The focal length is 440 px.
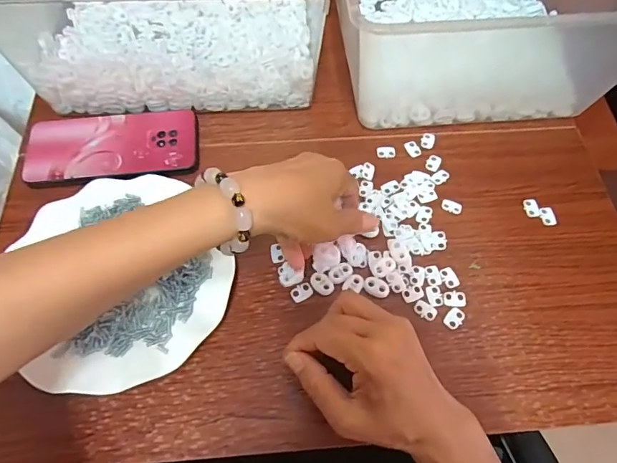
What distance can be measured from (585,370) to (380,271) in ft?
0.598

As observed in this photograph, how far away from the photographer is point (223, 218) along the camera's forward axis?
255 millimetres

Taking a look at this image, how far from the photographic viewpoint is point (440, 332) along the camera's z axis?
0.365 metres

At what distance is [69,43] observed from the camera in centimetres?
47.8

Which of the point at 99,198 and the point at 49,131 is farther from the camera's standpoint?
the point at 49,131

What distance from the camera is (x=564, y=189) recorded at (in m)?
0.433

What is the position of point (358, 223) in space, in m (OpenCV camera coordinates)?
(0.041, -0.007, 0.356)

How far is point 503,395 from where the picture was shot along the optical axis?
0.344m

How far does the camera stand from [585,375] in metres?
0.356

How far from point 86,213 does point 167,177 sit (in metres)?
0.078

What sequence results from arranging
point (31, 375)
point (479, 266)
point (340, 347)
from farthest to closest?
1. point (479, 266)
2. point (31, 375)
3. point (340, 347)

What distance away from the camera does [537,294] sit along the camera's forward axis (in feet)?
1.258

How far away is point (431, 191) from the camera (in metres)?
0.427

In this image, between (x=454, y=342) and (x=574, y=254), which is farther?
(x=574, y=254)

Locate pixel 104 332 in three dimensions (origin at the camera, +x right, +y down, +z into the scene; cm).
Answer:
(-16.2, 8.1, 35.0)

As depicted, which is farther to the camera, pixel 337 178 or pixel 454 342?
pixel 454 342

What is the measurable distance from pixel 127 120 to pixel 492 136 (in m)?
0.380

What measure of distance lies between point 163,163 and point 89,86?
10.5 cm

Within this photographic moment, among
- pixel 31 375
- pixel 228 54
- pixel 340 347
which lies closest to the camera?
pixel 340 347

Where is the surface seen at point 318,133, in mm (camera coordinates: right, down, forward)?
(11, -103, 463)

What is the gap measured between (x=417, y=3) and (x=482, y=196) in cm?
27.0

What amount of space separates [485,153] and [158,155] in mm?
331

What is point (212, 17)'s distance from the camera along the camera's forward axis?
1.696ft
